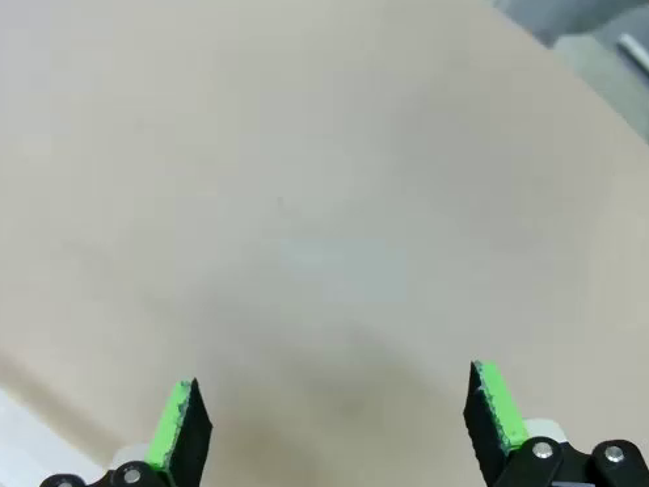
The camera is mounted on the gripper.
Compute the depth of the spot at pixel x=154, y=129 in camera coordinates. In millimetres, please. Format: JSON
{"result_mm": 249}
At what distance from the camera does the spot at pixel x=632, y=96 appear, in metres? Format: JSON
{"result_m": 1.281}
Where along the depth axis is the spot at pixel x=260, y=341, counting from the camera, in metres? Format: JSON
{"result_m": 0.239}
